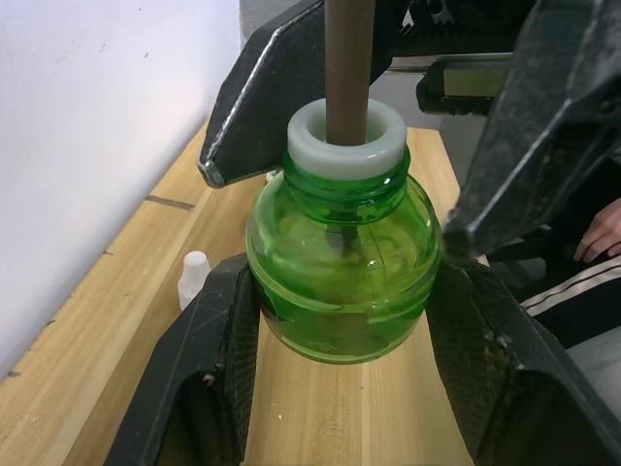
The actual distance between the small white pointed cap and the small translucent green liquid bottle is close to 6.9 in.
The physical width of the small translucent green liquid bottle comes out to 1.5 in.
The distance from the camera to the small white pointed cap is 8.9 in.
From the viewpoint of this photo, the small translucent green liquid bottle is 2.7 in away.
